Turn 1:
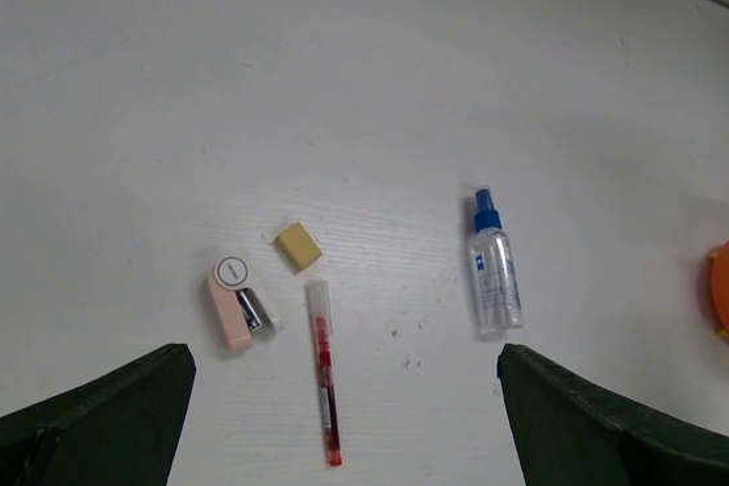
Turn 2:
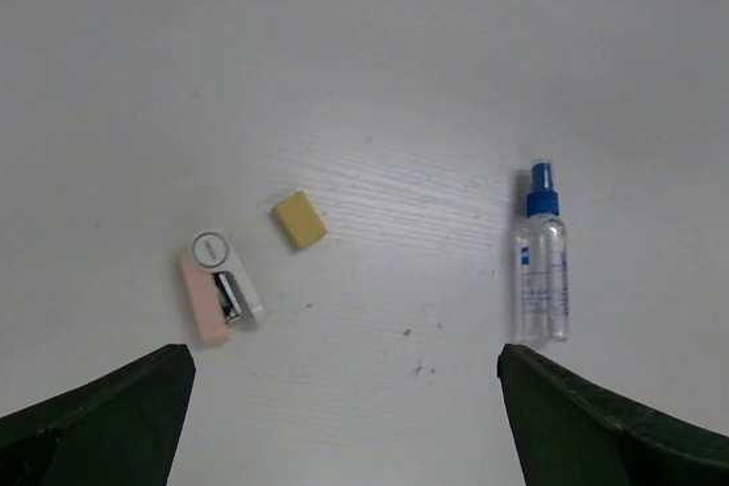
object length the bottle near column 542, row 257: 13.2 cm.
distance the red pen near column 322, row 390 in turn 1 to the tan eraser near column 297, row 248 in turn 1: 11.0 cm.
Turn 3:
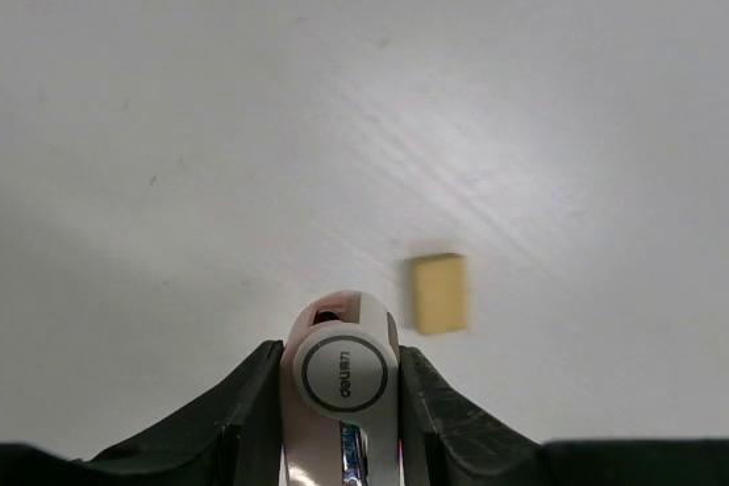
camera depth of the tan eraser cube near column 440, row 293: 21.5 cm.
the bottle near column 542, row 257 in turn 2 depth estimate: 35.8 cm.
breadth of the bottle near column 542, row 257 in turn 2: 3.9 cm.
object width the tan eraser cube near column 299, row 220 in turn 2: 2.5 cm.
